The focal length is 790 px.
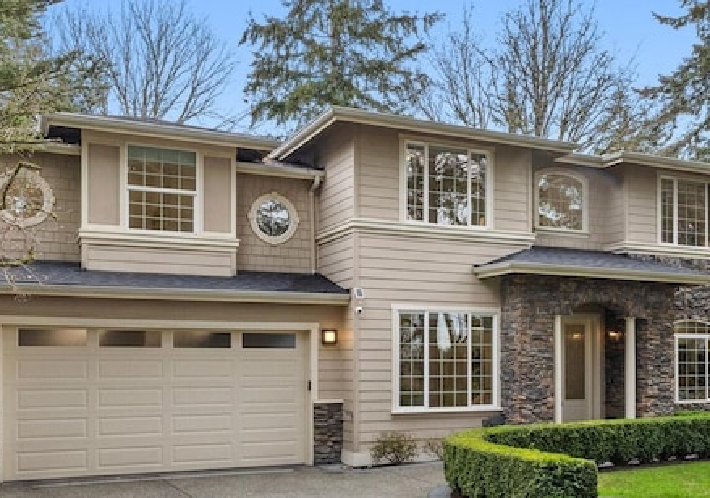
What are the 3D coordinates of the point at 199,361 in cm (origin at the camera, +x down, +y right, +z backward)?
(163, -225, -1148)

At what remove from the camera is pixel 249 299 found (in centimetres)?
1132

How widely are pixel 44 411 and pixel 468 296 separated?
6436mm

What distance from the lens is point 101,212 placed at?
11344 mm

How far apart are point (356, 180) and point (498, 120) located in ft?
34.7

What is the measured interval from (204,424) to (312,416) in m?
1.64

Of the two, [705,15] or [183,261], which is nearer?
[183,261]

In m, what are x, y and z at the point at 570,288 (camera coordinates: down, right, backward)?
(0.63, 3.45, -12.58)

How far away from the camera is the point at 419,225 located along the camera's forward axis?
12.3m

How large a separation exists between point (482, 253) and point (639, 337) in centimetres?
320

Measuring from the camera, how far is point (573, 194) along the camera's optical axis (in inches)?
576

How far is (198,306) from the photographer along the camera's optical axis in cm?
1137

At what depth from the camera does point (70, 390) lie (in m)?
10.7

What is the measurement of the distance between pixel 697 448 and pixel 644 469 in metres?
1.46

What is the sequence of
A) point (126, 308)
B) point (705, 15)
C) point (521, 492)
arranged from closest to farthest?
point (521, 492)
point (126, 308)
point (705, 15)

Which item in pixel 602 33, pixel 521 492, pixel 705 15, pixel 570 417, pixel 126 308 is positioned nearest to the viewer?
pixel 521 492

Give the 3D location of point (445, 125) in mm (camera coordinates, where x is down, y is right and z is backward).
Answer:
(-1923, 1408, -12187)

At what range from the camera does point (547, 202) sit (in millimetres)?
14541

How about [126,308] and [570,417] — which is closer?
[126,308]

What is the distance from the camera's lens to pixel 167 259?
1170 centimetres

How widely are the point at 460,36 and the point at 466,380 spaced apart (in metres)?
12.7

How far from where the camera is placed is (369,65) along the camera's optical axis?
22256mm

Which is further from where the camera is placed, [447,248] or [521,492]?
[447,248]
